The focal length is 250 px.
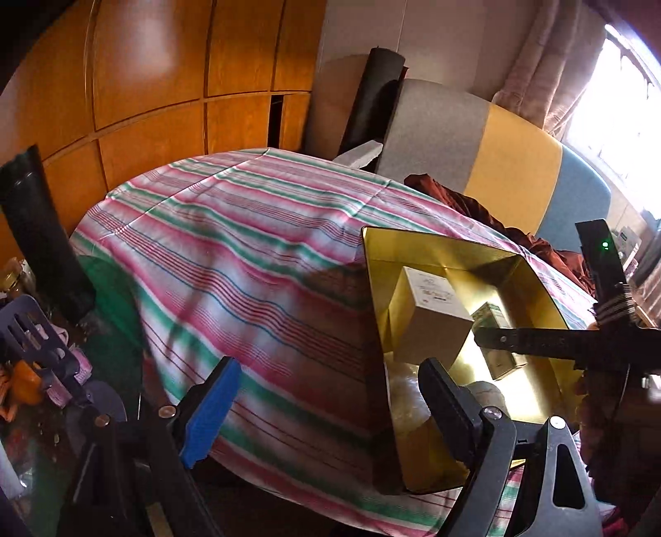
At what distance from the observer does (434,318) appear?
0.574ft

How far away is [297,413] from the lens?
0.186 meters

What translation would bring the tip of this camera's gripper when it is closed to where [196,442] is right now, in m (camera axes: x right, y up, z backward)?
(-0.042, -0.014, 0.068)

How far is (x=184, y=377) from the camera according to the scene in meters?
0.186

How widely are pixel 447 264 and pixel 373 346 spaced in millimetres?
187

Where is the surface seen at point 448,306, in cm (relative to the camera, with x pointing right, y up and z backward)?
(9.4, -1.4, -18.4)

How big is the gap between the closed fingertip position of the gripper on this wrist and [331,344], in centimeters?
10.8

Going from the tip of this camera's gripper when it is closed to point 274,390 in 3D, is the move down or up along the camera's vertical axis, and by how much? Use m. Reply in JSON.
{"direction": "down", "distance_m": 0.049}

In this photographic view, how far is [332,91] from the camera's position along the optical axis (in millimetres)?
1037

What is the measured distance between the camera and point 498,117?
26.51 inches

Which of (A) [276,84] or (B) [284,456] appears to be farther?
(A) [276,84]

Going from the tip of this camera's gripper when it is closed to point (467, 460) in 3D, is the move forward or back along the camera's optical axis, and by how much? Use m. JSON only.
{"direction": "back", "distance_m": 0.072}

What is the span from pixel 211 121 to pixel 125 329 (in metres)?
0.779

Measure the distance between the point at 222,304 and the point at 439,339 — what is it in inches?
8.15

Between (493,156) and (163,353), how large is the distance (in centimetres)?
114.8

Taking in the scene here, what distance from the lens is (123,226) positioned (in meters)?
0.326

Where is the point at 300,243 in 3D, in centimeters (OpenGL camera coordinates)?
(-3.8, 6.2, -33.6)

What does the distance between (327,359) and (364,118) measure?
3.623 feet

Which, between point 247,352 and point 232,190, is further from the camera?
point 232,190

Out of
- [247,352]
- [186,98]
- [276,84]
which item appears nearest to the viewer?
[247,352]

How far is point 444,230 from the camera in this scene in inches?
16.66

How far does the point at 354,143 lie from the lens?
1.018 m

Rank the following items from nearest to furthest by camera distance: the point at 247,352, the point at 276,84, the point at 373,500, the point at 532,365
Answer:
the point at 373,500, the point at 247,352, the point at 532,365, the point at 276,84

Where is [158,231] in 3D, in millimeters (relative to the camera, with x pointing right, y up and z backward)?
(-266, 91, -324)

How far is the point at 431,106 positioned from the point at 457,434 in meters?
1.122

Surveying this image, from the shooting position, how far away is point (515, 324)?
283mm

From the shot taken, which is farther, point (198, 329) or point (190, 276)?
point (190, 276)
